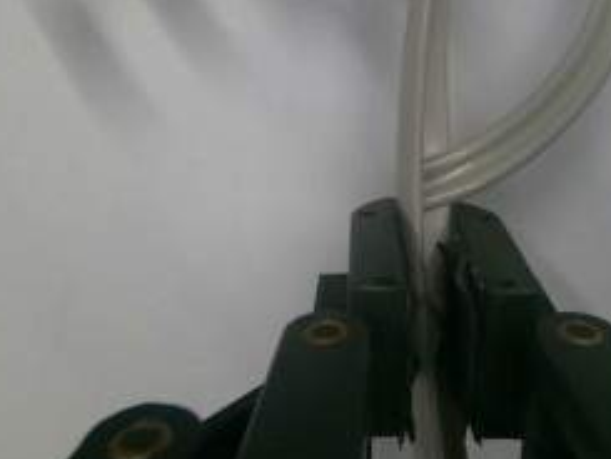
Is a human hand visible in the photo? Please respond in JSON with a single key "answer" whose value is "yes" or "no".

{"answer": "no"}

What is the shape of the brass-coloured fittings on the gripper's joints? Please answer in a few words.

Round, like rings

Estimate the camera's range to the spot seen at x=582, y=73. Use a full sentence.

Along the camera's viewing axis, the spot seen at x=582, y=73 is 85 mm out.

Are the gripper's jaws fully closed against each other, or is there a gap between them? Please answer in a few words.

Partly open, with a gap

Which has the larger depth value, the surface at x=450, y=400 or the surface at x=524, y=41? Use a full sentence.

As for the surface at x=450, y=400 and the surface at x=524, y=41, the farther away is the surface at x=524, y=41.

Report the depth value at the surface at x=330, y=3. Use a full sentence.

The distance from the camera to the surface at x=330, y=3 is 130 mm.

Quick one: how much further out is the surface at x=6, y=205 than the surface at x=607, y=310? Use a full sentence.

How much farther the surface at x=6, y=205 is than the surface at x=607, y=310 from the camera: 27 mm.

